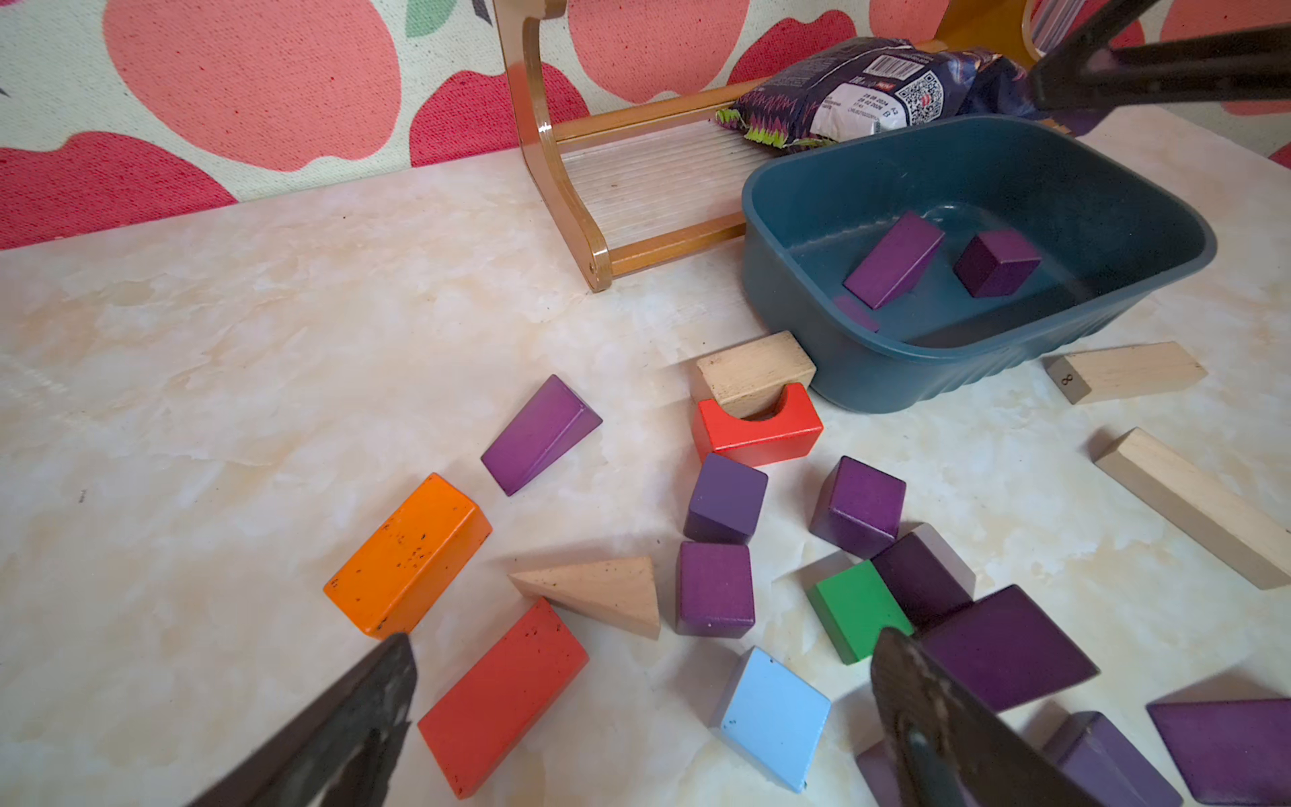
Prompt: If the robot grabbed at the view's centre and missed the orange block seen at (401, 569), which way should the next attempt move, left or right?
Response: Left

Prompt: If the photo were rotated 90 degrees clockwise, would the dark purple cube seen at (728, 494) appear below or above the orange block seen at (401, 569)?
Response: Below

